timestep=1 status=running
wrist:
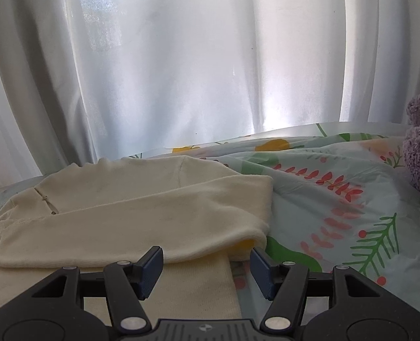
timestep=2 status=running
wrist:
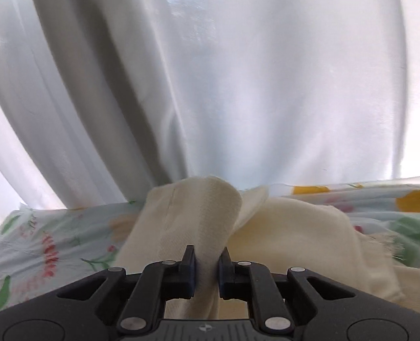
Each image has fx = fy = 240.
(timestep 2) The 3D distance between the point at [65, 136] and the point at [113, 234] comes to 206 mm.
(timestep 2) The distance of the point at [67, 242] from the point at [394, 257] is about 487 mm.
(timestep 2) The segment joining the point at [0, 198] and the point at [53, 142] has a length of 424 mm.
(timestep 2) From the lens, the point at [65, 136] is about 395 mm away.
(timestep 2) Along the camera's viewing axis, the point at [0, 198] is 566 mm out.
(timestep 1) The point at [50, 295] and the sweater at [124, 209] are 252 mm apart.
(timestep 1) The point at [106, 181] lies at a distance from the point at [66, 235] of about 116 mm.
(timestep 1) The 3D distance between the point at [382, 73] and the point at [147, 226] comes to 562 mm.
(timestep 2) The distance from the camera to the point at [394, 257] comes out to 191 mm.
